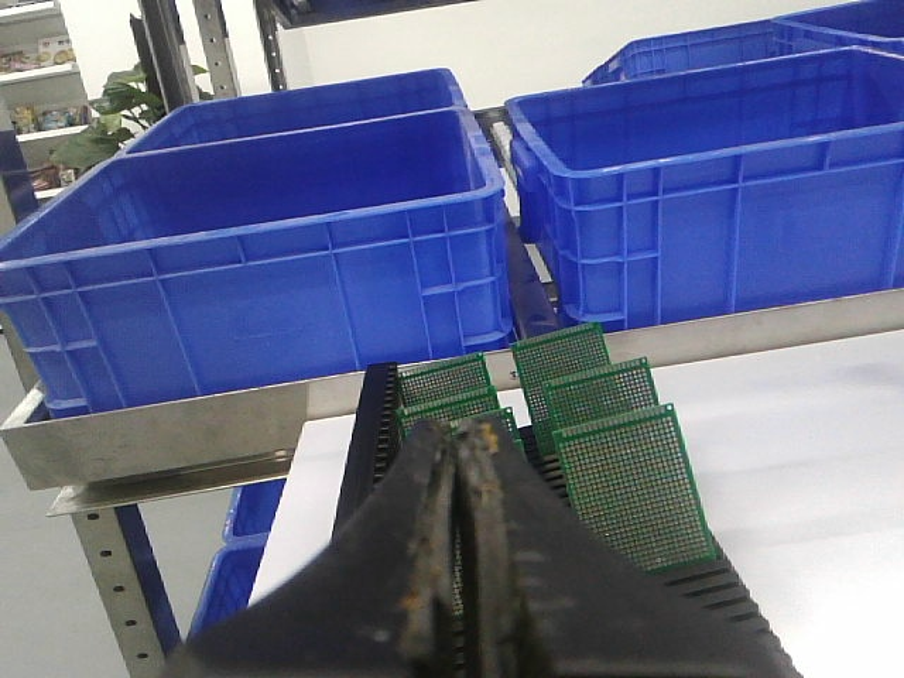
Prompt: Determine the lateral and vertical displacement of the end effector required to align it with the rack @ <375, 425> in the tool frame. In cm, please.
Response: 4.1 centimetres to the left; 13.2 centimetres down.

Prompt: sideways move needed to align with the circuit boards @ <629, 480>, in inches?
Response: 3.5 inches to the right.

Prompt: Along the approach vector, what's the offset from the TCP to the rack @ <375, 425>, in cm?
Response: 25.7 centimetres.

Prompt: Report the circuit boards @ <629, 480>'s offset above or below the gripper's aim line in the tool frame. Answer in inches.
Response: 4.8 inches down.

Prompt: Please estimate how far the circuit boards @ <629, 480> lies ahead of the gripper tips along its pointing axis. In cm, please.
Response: 18.7 centimetres.

